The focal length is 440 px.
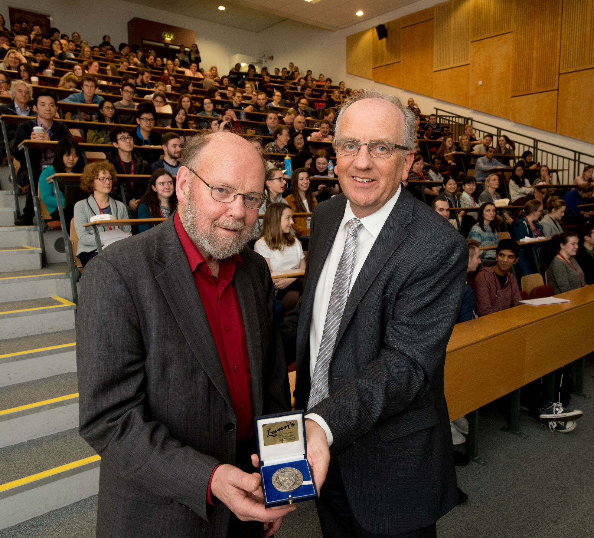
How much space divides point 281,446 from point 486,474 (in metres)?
2.08

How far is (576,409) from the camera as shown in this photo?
3.03 meters

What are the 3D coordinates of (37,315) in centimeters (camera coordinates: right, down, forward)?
(-174, 31, 294)

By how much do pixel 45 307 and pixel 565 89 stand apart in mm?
11478

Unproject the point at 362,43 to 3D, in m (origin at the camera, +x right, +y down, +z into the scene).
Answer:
(2.09, -7.21, 14.05)

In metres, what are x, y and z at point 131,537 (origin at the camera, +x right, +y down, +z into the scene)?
(-0.34, 0.55, 0.91)

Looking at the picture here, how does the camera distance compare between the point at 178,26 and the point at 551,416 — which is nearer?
the point at 551,416

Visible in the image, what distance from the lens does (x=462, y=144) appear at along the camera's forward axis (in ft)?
31.1

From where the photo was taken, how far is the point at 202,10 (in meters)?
14.7

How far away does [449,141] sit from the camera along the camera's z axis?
9.06 meters

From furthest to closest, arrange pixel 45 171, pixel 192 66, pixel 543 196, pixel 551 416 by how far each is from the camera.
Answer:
pixel 192 66 > pixel 543 196 > pixel 45 171 > pixel 551 416

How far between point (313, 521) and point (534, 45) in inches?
474

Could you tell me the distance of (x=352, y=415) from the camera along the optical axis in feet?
3.09

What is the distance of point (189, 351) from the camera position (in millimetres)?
906

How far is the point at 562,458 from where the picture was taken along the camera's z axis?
2.54m

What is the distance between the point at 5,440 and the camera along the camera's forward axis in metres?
2.19

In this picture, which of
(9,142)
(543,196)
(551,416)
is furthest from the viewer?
(543,196)

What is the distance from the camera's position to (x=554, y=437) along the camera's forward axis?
2797mm

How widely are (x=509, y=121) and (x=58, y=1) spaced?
42.3 ft

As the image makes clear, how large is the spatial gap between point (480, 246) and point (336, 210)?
4368mm

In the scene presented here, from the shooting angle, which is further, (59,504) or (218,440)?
(59,504)

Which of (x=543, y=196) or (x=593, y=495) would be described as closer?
(x=593, y=495)

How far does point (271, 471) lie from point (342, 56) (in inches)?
629
